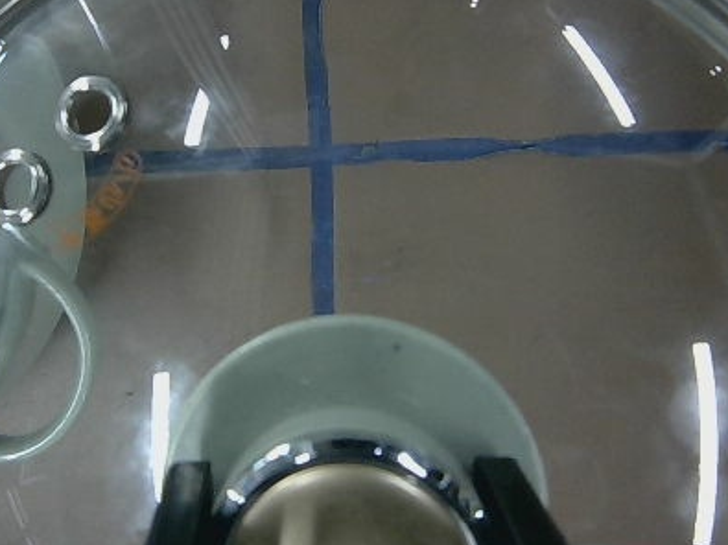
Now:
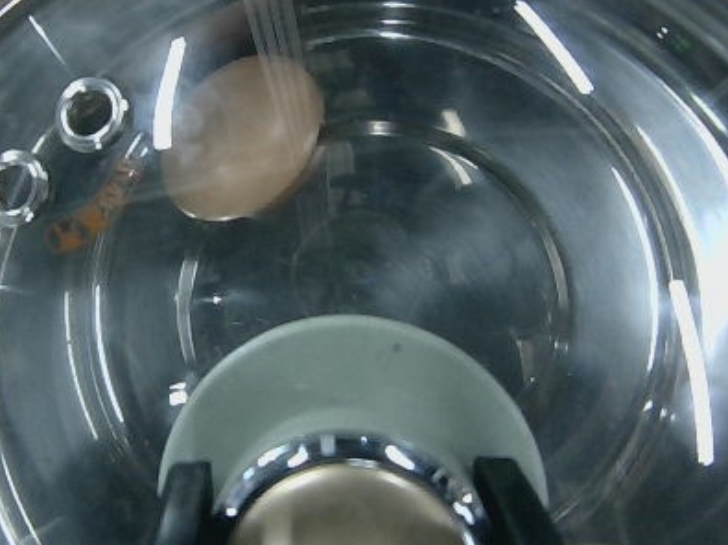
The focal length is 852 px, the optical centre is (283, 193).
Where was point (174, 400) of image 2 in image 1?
out of view
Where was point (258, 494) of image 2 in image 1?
moved
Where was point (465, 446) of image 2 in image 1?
moved
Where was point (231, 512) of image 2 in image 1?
moved
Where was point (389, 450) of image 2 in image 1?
moved
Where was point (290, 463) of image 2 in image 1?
moved
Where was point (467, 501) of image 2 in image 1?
moved
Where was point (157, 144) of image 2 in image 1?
out of view
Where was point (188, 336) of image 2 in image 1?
out of view
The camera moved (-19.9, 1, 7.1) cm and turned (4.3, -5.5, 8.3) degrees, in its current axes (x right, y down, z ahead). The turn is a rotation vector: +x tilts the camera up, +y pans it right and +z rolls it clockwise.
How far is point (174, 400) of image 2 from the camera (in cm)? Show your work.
In image 1: out of view, so can't triangulate
Estimated depth ≈ 24.8 cm
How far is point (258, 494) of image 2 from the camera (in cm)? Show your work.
In image 1: it moved, so can't triangulate
Estimated depth ≈ 13.7 cm
